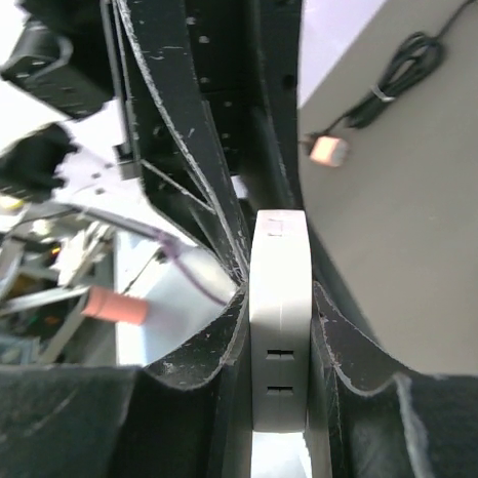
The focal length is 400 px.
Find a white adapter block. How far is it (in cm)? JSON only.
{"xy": [280, 262], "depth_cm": 10.7}
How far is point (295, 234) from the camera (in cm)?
12.2
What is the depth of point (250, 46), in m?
0.166
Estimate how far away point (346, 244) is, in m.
0.575
